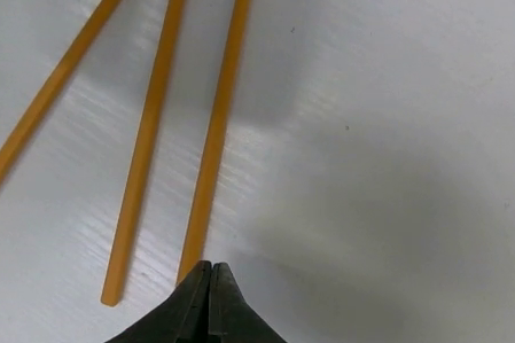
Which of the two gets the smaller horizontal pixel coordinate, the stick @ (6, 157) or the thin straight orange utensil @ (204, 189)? the stick
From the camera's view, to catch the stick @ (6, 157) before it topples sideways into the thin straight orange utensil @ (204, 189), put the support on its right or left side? right
